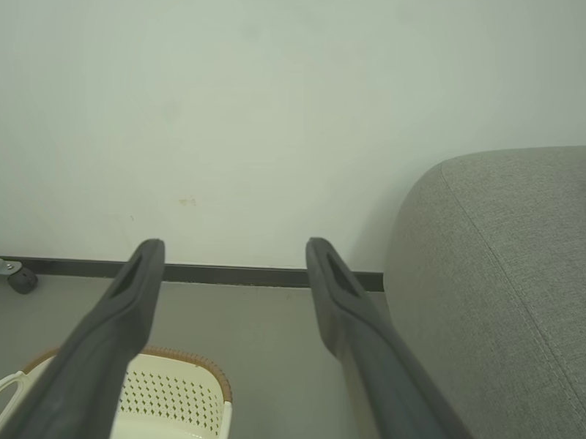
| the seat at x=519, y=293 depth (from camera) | 11.5in. |
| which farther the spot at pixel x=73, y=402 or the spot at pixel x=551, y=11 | The spot at pixel x=551, y=11. |
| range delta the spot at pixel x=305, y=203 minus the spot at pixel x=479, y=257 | 11.9in. |
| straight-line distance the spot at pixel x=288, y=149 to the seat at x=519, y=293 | 15.4in. |
